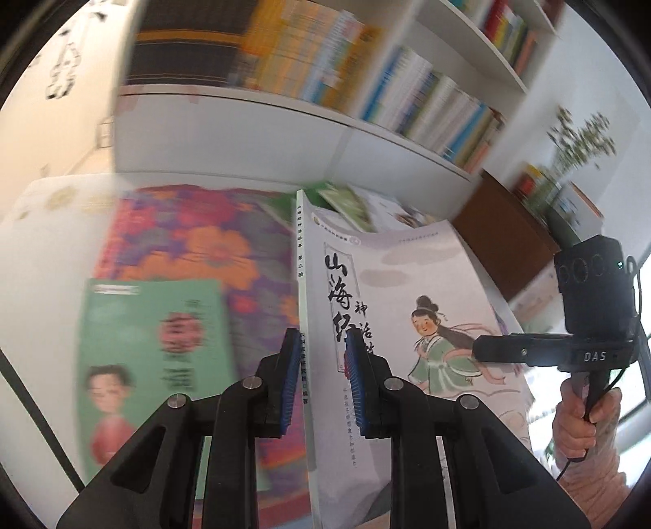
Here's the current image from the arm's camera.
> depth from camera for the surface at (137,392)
Approximately 15 cm.
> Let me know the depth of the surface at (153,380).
Approximately 17 cm.
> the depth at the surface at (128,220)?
Approximately 29 cm.
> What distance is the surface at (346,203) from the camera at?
Approximately 53 cm.
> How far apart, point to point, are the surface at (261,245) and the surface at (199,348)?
Approximately 19 cm.
